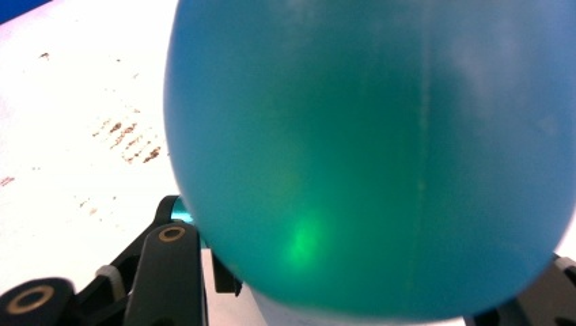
Can you tell how far the spot at pixel 42,57 is from the camera? Roughly is fine.
28 centimeters
Let me check the distance from the spot at pixel 60,190 to the spot at pixel 42,57. Roughly is fine.
16 centimeters
how far away is the spot at pixel 87,215 from the camera in this shot
Roughly is fine.
20 centimeters
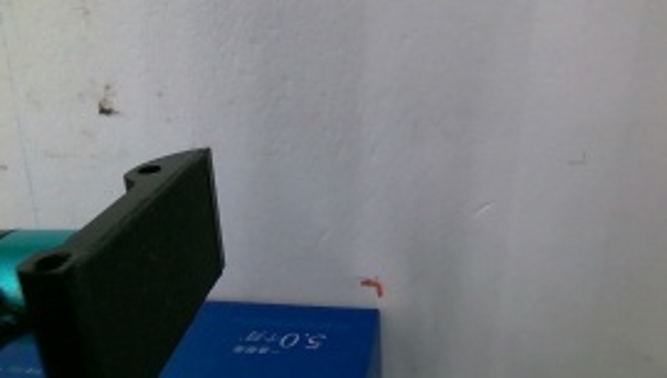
Can you tell how far the spot at pixel 322,290 is from the camera? Roughly is fine.
24 centimeters
Let me check the distance from the spot at pixel 322,290 to the spot at pixel 623,218. Roughly is fine.
13 centimeters
how far away is the spot at pixel 623,218 from the camera in this shot
Roughly is fine.
21 centimeters
